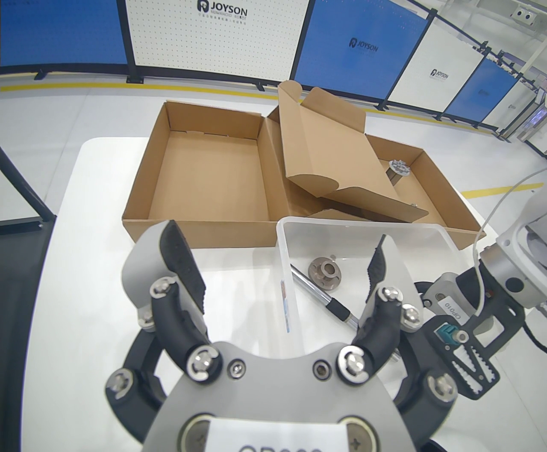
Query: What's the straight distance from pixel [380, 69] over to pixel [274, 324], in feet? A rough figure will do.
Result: Approx. 9 feet.
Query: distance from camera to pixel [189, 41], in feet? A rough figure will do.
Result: Approx. 5 feet.
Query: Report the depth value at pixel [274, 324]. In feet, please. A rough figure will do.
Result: Approx. 1 foot.
